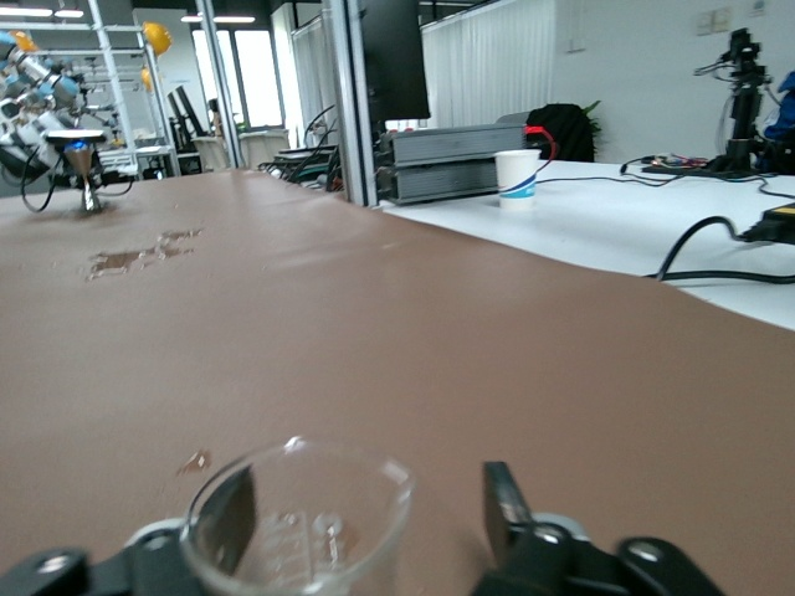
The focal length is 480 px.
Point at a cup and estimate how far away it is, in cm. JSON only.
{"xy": [517, 167], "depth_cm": 72.1}
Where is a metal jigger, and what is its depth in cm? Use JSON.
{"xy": [78, 155], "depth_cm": 95.2}
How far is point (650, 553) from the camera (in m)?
0.099
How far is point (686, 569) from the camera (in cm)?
9.5
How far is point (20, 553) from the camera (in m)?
0.183
